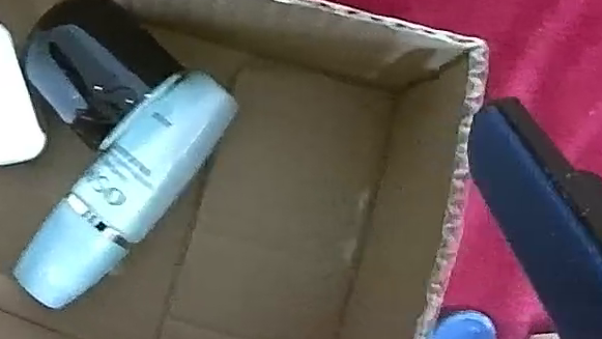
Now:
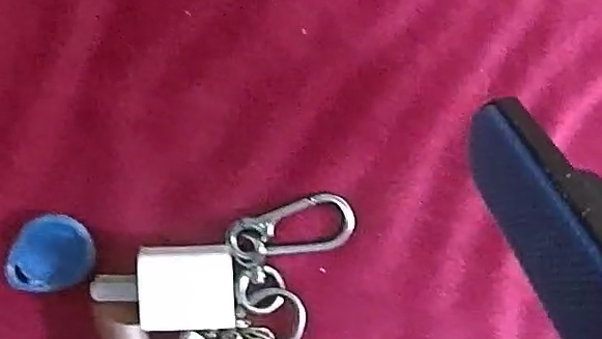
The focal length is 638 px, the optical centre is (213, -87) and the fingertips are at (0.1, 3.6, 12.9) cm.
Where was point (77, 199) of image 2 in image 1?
[485, 294]
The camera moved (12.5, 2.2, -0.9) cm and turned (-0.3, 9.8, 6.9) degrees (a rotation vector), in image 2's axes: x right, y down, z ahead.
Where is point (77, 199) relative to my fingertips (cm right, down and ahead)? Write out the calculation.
In image 1: (485, 294)
Lens distortion: too large to triangulate
Depth by eye ≈ 20.4 cm
Right of the camera ≈ -4.8 cm
Down from the camera ≈ 10.0 cm
Offset = (right, down, depth) - fingertips = (-4.8, 10.0, 20.4) - (0.1, 3.6, 12.9) = (-4.9, 6.4, 7.5) cm
Between the fingers? no
